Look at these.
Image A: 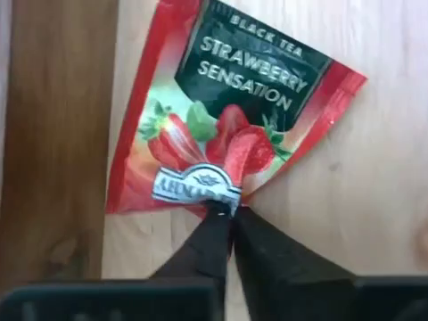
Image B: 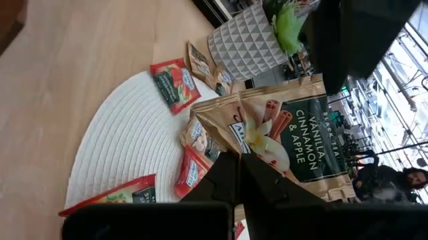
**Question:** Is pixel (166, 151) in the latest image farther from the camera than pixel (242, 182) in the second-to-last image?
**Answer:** yes

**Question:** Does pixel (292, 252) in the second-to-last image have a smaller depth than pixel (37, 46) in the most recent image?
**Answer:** yes

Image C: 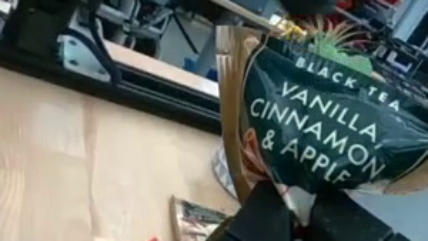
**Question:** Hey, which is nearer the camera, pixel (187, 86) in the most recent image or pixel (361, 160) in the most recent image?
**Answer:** pixel (361, 160) in the most recent image

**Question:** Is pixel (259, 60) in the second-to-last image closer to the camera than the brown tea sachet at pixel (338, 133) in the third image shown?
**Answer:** no

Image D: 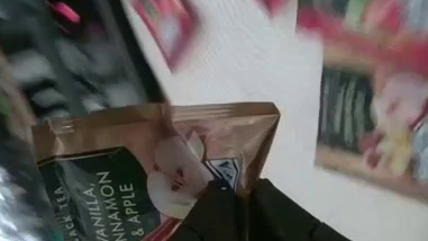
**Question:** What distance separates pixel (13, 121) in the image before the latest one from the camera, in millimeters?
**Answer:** approx. 389 mm

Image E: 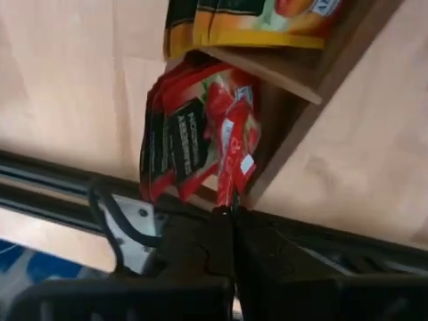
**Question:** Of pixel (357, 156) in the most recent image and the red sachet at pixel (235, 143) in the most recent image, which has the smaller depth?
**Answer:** the red sachet at pixel (235, 143) in the most recent image

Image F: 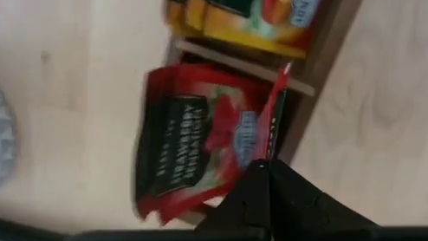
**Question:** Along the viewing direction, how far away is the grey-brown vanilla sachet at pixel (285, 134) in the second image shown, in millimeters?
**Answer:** approx. 112 mm

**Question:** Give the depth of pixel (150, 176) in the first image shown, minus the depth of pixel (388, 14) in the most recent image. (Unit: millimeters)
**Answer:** -64 mm

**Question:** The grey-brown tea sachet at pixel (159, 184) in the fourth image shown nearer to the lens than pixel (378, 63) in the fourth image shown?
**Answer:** yes

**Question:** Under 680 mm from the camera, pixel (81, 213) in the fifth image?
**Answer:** yes

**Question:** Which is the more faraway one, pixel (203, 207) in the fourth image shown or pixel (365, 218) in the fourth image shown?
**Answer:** pixel (365, 218) in the fourth image shown

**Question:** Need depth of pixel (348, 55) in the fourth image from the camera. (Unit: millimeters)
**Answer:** approx. 162 mm

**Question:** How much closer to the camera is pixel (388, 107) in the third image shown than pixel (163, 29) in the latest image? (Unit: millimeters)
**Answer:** 91 mm

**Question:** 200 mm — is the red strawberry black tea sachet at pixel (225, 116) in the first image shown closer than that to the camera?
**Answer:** yes

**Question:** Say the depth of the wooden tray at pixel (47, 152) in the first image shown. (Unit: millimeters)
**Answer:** approx. 80 mm

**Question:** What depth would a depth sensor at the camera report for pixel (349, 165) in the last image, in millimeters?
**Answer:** approx. 187 mm

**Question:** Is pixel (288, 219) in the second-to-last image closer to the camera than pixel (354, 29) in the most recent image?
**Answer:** no

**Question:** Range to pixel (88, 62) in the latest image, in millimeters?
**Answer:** approx. 200 mm

